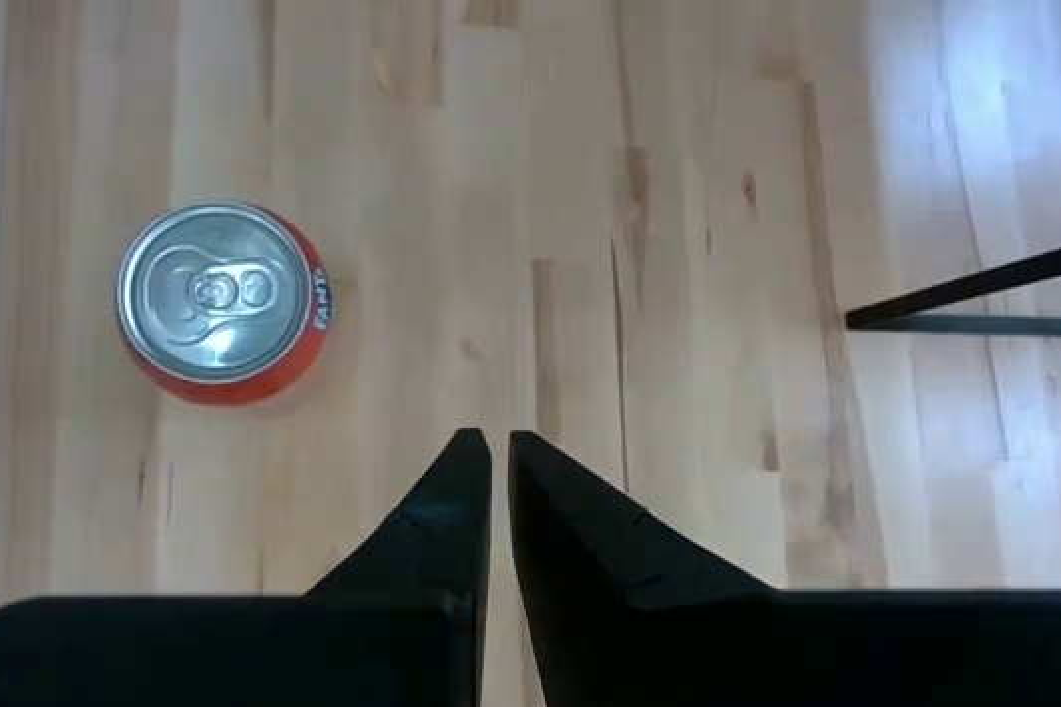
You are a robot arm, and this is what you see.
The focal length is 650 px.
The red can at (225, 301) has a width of 2.4 inches.
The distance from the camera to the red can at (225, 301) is 7.3 inches.
